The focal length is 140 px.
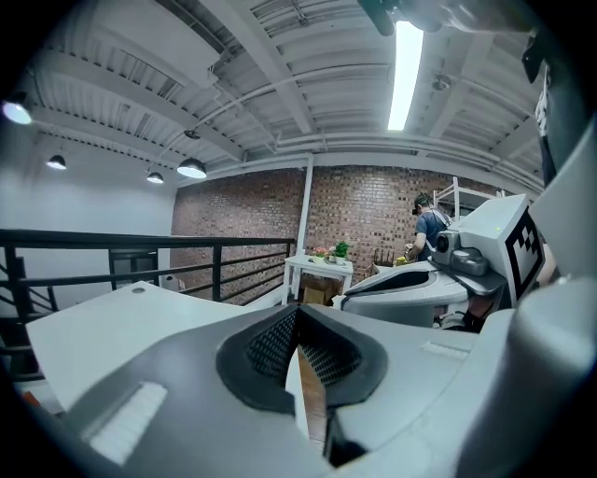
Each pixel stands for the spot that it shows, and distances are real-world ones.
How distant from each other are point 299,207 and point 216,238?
1.739 m

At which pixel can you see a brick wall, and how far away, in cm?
[354, 215], 225.0 cm

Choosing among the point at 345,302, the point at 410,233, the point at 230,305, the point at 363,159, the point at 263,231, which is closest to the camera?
the point at 345,302

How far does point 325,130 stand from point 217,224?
327.7 centimetres

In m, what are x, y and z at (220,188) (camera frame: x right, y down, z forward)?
(-2.128, -1.327, 3.400)

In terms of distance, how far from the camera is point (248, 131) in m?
2.321

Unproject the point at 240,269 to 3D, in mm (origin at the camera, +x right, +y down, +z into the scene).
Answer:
(-1373, 736, 3073)

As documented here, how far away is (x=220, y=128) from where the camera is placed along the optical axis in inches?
85.15

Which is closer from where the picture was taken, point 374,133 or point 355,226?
point 374,133

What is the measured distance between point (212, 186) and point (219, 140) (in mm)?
1563

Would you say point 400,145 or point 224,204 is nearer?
point 400,145

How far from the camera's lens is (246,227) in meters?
3.019

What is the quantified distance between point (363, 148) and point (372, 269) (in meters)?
2.095

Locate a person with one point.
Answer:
[431,229]

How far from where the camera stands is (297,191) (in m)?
2.610

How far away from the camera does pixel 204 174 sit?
6.513 ft

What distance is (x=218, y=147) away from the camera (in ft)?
7.856

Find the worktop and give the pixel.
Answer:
(121,316)

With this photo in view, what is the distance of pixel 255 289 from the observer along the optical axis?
2.881 meters

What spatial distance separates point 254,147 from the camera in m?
2.948
